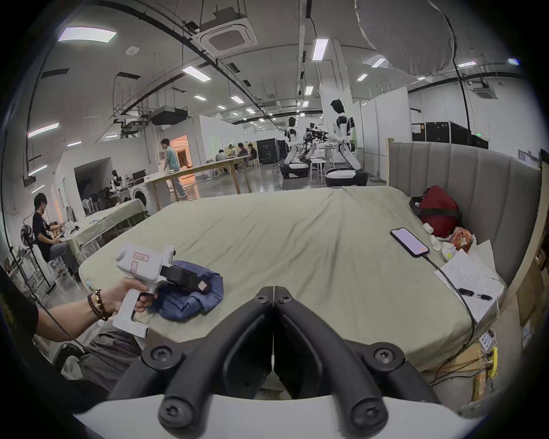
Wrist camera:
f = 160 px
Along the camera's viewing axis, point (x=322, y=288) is 0.357 m out.
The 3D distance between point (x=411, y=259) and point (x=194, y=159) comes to 8.102 m.
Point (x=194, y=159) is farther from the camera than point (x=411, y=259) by 6.300 m.
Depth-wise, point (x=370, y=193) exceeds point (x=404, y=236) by 0.481 m.
